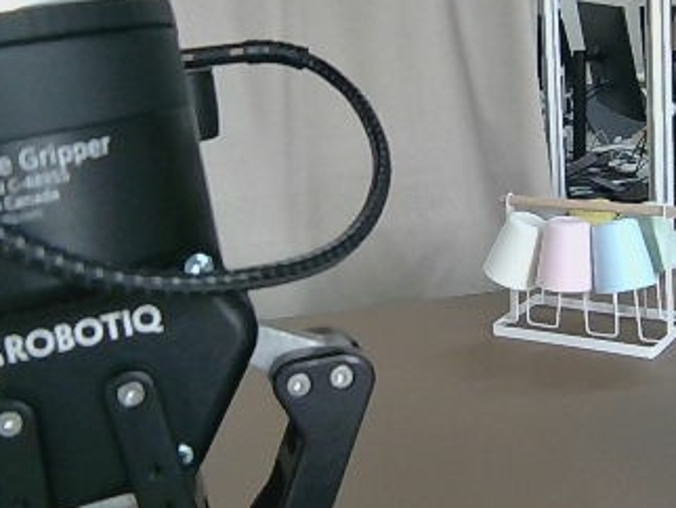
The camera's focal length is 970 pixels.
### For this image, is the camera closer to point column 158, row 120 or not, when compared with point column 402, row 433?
yep

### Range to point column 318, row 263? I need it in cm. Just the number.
22.7

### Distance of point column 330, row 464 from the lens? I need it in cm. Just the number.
23.1

